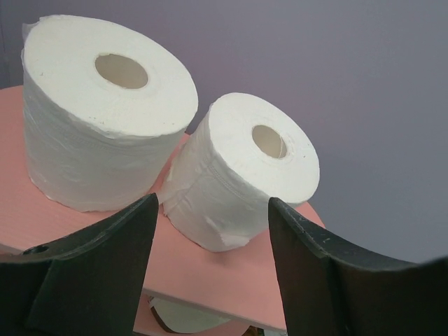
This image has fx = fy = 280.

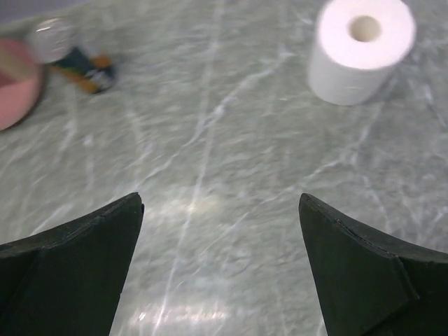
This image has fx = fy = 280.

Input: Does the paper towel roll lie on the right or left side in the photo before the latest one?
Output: Left
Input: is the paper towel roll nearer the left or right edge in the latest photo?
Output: Right
